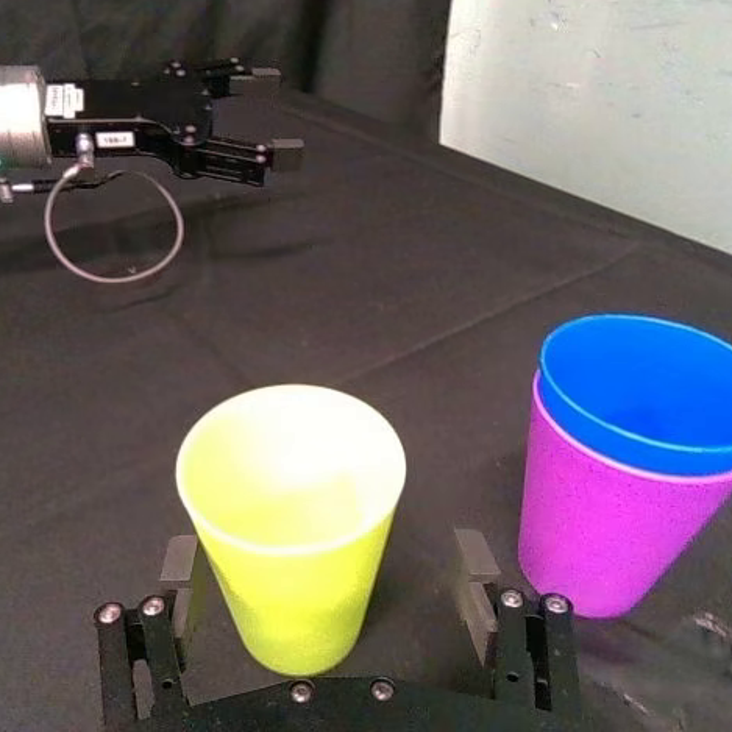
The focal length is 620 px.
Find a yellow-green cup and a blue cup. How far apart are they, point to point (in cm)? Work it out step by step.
Yellow-green cup: pixel (292, 470), depth ≈ 20.6 cm
Blue cup: pixel (650, 392), depth ≈ 21.0 cm
Gap across the image ≈ 12.6 cm
Depth gap = 21.0 − 20.6 = 0.4 cm
Straight-line distance = √(gap across the image² + depth gap²) = √(12.6² + 0.4²) = 12.6 cm
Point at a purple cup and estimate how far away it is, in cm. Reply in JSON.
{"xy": [604, 525], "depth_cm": 18.1}
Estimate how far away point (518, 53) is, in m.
0.818
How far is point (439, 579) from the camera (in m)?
0.231
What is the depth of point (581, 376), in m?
0.211
